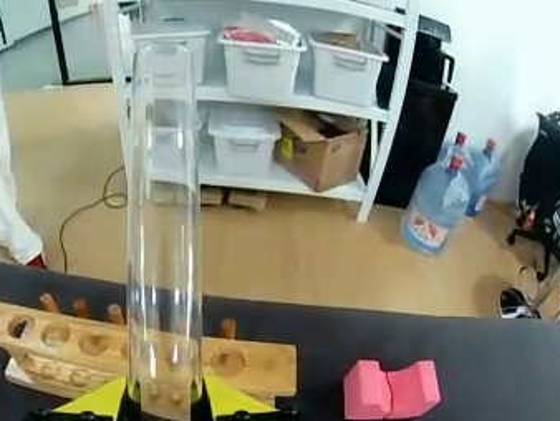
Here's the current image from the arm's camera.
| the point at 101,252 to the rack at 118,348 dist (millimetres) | 1328 |
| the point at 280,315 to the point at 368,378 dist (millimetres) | 116 |
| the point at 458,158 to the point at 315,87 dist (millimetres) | 714 |
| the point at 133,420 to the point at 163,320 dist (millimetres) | 34 |
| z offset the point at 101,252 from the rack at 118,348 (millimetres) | 1154 |
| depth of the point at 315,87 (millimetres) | 1322 |
